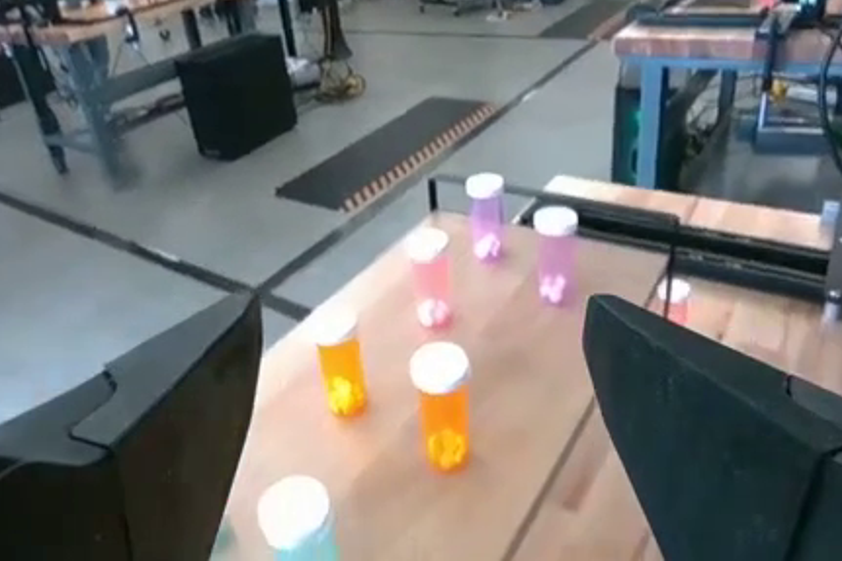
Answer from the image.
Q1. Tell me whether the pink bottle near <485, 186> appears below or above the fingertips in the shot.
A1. above

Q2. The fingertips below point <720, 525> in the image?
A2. no

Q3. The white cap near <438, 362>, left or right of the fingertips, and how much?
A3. right: 1.7 cm

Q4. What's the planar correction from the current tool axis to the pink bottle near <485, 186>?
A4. right: 6.5 cm; down: 8.2 cm

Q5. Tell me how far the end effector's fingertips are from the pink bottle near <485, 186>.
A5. 35.7 cm

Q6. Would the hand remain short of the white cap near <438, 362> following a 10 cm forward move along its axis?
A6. yes

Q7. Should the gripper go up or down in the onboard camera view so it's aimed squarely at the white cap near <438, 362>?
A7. down

